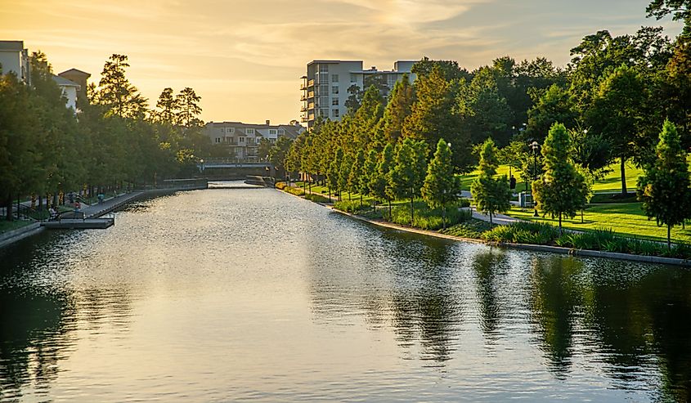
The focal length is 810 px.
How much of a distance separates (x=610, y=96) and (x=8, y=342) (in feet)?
174

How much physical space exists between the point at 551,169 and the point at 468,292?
17771mm

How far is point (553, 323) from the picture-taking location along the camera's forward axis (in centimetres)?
2767

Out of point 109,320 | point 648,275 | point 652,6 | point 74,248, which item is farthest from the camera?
point 652,6

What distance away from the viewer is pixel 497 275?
38844 millimetres

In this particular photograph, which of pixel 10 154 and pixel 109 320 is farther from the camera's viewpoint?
pixel 10 154

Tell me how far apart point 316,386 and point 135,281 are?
2037 cm

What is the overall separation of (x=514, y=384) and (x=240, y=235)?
4282 cm

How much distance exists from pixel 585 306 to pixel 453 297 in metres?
5.34

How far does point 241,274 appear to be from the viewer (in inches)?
1599

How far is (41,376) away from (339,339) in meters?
8.91

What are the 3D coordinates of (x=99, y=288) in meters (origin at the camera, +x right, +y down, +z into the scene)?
(-11.05, 3.89, 36.41)

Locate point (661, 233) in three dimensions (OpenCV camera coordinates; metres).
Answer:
(18.02, 1.82, 46.31)

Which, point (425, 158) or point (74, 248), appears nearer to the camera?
point (74, 248)

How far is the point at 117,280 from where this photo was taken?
127ft

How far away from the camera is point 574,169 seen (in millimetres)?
49188

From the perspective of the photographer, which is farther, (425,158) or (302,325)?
(425,158)

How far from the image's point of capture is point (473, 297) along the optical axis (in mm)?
33094

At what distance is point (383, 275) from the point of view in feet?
131

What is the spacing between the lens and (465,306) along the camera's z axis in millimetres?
31172

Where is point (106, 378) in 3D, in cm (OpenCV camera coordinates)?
(-626, 465, 2127)

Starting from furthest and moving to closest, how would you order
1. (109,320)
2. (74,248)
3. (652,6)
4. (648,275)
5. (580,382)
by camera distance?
1. (652,6)
2. (74,248)
3. (648,275)
4. (109,320)
5. (580,382)

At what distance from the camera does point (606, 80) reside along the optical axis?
67125 millimetres
